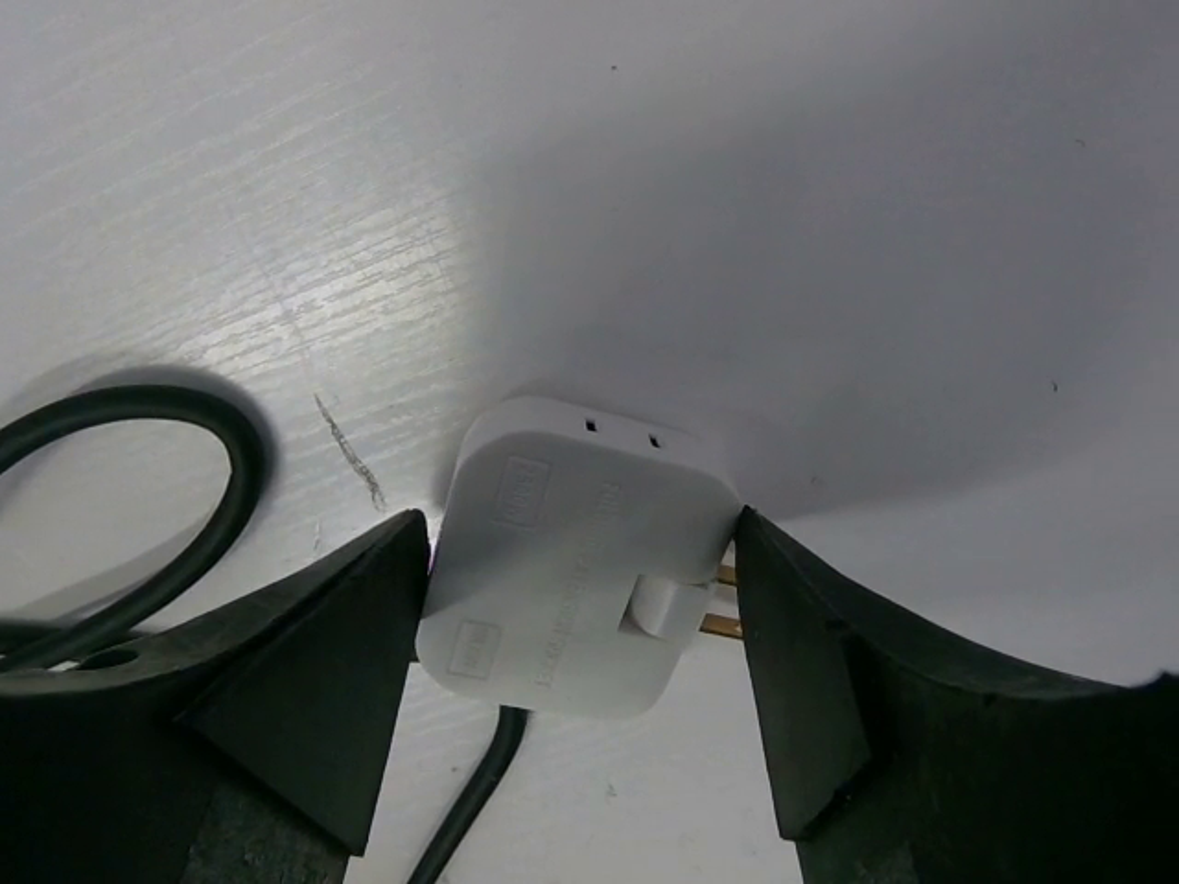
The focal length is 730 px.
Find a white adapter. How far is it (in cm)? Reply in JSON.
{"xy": [586, 523], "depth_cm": 13.6}
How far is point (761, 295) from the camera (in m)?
0.134
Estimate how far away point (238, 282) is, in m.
0.137
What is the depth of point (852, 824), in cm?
7.7
